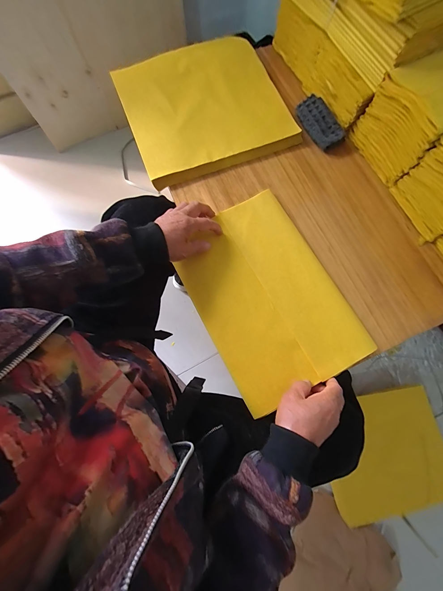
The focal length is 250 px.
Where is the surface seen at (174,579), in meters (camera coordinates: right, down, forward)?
(-0.031, 0.187, 0.167)

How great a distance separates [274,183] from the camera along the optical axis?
46.9cm

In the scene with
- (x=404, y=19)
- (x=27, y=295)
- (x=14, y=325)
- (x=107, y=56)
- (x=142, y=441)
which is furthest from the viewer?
(x=107, y=56)

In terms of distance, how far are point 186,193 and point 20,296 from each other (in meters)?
0.306

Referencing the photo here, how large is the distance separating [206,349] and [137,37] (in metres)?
1.088

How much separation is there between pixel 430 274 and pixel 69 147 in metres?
1.260

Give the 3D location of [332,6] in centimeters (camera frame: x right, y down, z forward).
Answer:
(18.7, -48.7, 42.5)

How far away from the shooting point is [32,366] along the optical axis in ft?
0.661

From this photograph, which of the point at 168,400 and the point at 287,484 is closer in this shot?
the point at 287,484

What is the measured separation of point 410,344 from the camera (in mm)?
812

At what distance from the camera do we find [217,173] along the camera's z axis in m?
0.474

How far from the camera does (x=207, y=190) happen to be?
466mm

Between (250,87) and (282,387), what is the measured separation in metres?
0.563

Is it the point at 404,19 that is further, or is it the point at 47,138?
the point at 47,138

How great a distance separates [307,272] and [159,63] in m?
0.520

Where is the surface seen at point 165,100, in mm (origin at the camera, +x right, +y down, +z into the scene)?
(-105, -368, 477)

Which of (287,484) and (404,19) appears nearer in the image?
(287,484)

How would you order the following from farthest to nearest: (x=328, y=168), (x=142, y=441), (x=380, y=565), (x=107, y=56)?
(x=107, y=56), (x=380, y=565), (x=328, y=168), (x=142, y=441)

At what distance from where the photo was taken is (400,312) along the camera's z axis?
0.409 meters

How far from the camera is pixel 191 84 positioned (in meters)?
0.490

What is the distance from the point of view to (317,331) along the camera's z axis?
0.395m

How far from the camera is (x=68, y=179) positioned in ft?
3.473

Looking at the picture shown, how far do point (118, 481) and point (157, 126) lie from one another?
0.530m
